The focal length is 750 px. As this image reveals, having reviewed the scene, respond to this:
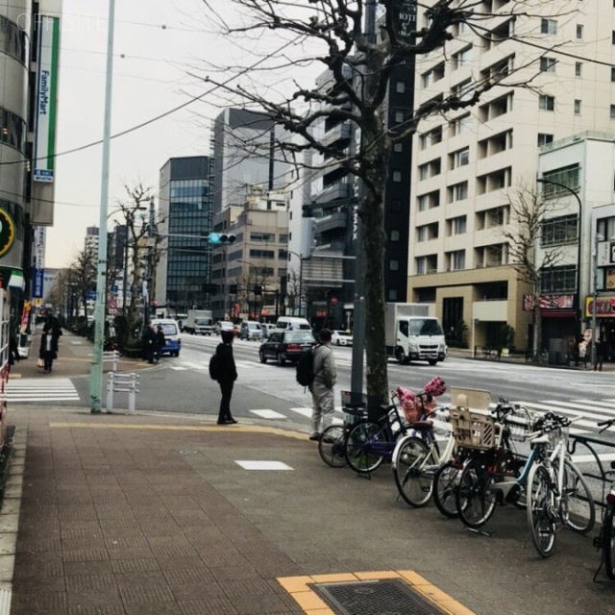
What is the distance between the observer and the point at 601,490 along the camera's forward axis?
932cm

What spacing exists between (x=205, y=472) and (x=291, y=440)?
3.50m

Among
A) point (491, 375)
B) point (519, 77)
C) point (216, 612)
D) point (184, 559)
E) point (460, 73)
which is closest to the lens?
point (216, 612)

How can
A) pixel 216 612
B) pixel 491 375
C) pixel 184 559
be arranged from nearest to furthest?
pixel 216 612, pixel 184 559, pixel 491 375

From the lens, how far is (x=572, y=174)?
5269cm

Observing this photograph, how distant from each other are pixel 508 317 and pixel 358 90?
46.8 m

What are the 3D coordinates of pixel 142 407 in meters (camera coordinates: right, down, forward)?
(-3.95, 2.40, 17.86)

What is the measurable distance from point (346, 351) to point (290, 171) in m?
43.9

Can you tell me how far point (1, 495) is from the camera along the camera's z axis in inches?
286

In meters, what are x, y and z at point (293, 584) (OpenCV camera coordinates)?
(-0.10, 1.89, 5.09)

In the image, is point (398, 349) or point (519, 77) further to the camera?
point (519, 77)

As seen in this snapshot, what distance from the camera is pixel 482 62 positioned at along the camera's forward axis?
6216 cm

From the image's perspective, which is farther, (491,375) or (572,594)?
(491,375)

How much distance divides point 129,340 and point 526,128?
118 ft

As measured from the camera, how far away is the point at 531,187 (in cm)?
5553

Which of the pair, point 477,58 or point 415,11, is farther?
point 477,58

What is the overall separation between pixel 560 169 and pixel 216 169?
43.7 meters

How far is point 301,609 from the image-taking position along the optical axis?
4645 mm

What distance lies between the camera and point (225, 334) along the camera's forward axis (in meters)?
14.1

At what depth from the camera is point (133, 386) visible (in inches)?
632

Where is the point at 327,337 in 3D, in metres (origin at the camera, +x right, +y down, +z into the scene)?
(0.31, 0.47, 11.70)

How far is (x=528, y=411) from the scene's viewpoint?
7.53m

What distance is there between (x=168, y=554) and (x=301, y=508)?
1964mm
